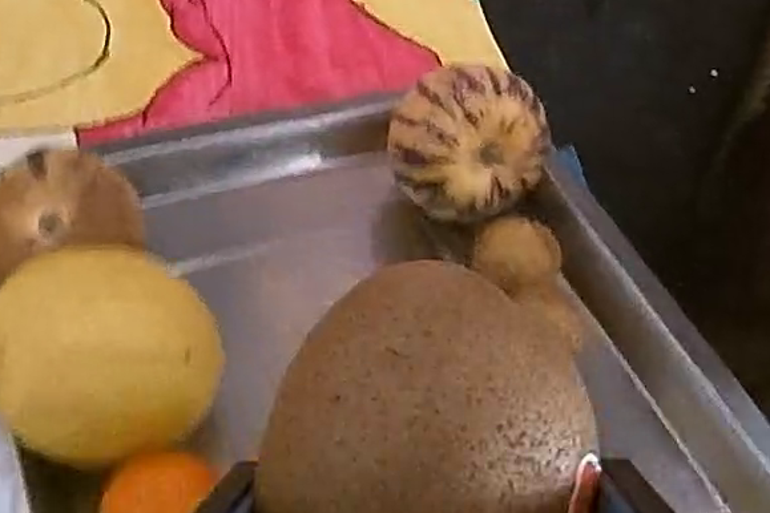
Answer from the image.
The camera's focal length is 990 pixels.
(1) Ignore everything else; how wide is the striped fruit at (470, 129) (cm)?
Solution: 5.1
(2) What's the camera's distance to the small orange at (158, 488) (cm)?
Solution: 21.4
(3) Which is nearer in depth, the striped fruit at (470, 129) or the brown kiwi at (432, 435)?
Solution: brown kiwi
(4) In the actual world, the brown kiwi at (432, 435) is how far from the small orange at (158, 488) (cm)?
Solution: 11.0
